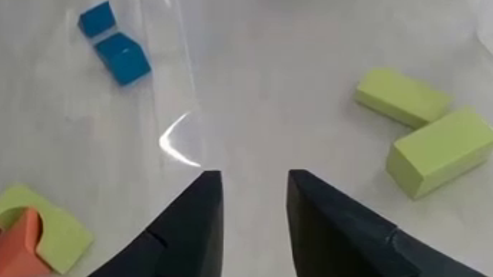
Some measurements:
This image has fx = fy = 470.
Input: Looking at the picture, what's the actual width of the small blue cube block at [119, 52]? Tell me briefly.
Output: Probably around 3.3 cm.
